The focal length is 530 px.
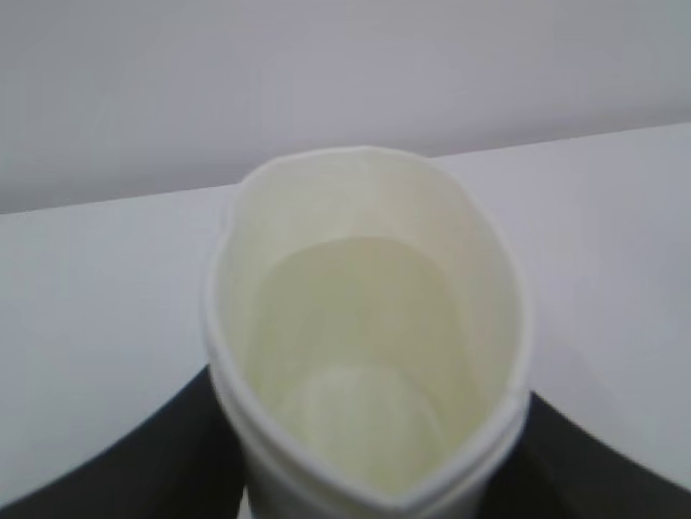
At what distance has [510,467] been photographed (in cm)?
8.3

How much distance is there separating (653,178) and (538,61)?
0.105 m

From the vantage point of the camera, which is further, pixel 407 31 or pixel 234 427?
pixel 407 31

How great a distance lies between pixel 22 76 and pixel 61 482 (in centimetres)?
30.3

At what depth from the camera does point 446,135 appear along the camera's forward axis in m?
0.382

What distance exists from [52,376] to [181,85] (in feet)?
0.599

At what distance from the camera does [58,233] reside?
0.305m

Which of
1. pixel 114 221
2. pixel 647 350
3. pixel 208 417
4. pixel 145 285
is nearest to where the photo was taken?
pixel 208 417

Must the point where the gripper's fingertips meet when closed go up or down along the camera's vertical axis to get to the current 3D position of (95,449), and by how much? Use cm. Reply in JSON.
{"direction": "down", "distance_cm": 4.3}

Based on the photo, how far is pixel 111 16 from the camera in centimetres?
29.1

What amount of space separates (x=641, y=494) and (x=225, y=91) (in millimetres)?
313

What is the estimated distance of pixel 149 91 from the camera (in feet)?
1.055

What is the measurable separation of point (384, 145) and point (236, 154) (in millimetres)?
104

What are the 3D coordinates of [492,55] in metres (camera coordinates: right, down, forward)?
(0.095, -0.121, 0.347)

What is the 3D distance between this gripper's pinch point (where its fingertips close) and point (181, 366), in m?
0.126

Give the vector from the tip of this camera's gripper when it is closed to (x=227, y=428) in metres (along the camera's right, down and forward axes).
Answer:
(-0.024, 0.002, -0.024)

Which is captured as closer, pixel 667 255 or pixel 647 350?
pixel 647 350

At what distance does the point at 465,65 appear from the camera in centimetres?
34.8

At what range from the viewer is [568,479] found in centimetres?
6.8

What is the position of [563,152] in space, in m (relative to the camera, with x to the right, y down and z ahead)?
(0.146, -0.059, 0.358)

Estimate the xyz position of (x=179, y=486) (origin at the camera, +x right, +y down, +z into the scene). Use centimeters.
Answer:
(-2.3, 3.3, 7.3)

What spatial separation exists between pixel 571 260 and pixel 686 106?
22.6 cm

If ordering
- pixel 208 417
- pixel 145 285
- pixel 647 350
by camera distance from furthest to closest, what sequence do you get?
pixel 145 285
pixel 647 350
pixel 208 417

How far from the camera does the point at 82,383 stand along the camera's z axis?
217 mm

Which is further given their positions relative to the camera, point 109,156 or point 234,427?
point 109,156

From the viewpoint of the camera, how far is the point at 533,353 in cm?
21.9

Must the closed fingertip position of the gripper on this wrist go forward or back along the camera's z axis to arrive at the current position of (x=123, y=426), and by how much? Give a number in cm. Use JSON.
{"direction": "forward", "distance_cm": 8.0}
